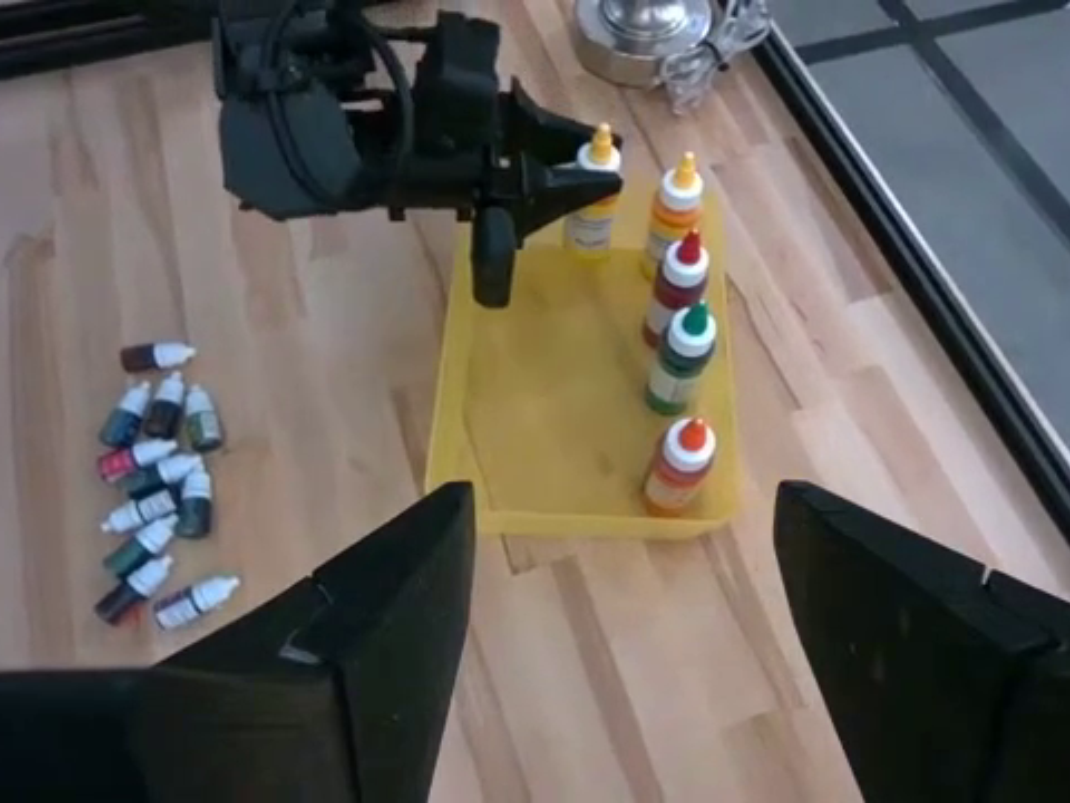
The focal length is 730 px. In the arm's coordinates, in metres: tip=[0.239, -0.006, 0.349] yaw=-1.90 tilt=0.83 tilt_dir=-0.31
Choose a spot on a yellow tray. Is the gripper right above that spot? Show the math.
Yellow tray: pixel (547, 427)
Where the gripper would land: (603, 700)
Error right in the picture ≈ -0.035 m
Error up in the picture ≈ 0.178 m
Picture right, in the arm's axes = (cos(yaw), sin(yaw)) = (cos(-1.90), sin(-1.90)) = (-0.323, -0.946)
Picture up, in the arm's axes = (-sin(yaw), cos(yaw)) = (0.946, -0.323)
Move = error right × picture right + error up × picture up = -0.035 × (-0.323, -0.946) + 0.178 × (0.946, -0.323) = (0.180, -0.024) m
Goal = tip + move = (0.239, -0.006) + (0.180, -0.024) = (0.419, -0.030) m
Length of the move = √(0.180² + (-0.024)²) = 0.182 m
Lined up (within 0.02 m)? 0.182 ≥ 0.02, so no
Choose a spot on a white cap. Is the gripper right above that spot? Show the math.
White cap: pixel (146, 578)
Where the gripper would land: (603, 700)
Error right in the picture ≈ -0.279 m
Error up in the picture ≈ 0.066 m
Picture right, in the arm's axes = (cos(yaw), sin(yaw)) = (cos(-1.90), sin(-1.90)) = (-0.323, -0.946)
Picture up, in the arm's axes = (-sin(yaw), cos(yaw)) = (0.946, -0.323)
Move = error right × picture right + error up × picture up = -0.279 × (-0.323, -0.946) + 0.066 × (0.946, -0.323) = (0.153, 0.243) m
Goal = tip + move = (0.239, -0.006) + (0.153, 0.243) = (0.392, 0.237) m
Length of the move = √(0.153² + 0.243²) = 0.287 m
Lined up (within 0.02 m)? 0.287 ≥ 0.02, so no
